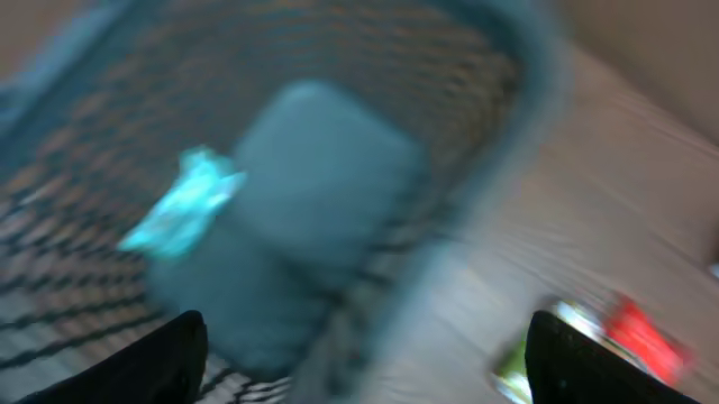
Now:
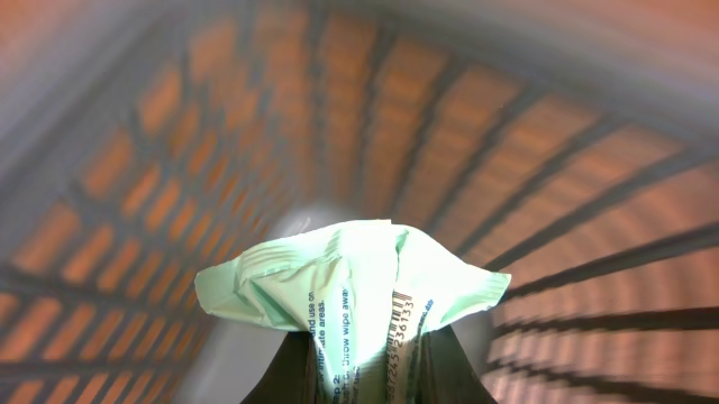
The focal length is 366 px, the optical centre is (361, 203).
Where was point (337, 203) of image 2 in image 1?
[317, 80]
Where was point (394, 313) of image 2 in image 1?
moved
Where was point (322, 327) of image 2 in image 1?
moved
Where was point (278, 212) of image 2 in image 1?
[273, 79]
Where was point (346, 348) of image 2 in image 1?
moved
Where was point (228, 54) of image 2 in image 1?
out of view
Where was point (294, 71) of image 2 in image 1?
out of view
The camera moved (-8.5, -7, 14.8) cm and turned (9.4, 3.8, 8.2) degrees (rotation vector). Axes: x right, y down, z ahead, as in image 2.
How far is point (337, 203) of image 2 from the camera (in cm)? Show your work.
Same point in image 1: (317, 80)
Lens distortion: small
With the camera's turn undone = (317, 80) rotated by (-9.4, -3.8, -8.2) degrees = (282, 152)
Disparity in x = 282 - 337 = -55 px
Pixels from centre = 282 - 361 = -79 px
Depth = (focal length × move right - pixels from centre × move ahead) / disparity = (366 × (-8.5) - (-79) × 14.8) / (-55) = (-3111 - (-1169.2)) / (-55) = -1941.8 / (-55) = 35.3 cm
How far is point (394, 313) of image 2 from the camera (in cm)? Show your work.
Same point in image 1: it moved, so can't triangulate
Depth ≈ 7.8 cm
